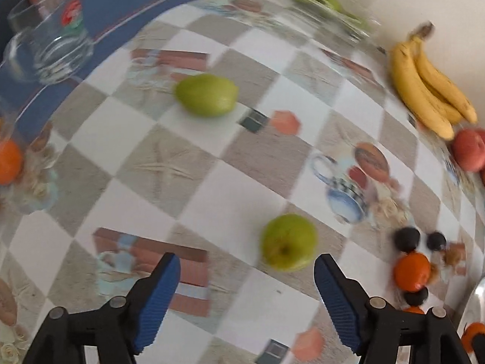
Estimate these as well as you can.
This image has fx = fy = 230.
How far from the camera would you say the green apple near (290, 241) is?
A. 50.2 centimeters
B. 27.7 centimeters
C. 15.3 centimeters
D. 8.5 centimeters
C.
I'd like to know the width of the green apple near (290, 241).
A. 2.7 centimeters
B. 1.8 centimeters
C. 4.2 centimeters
C.
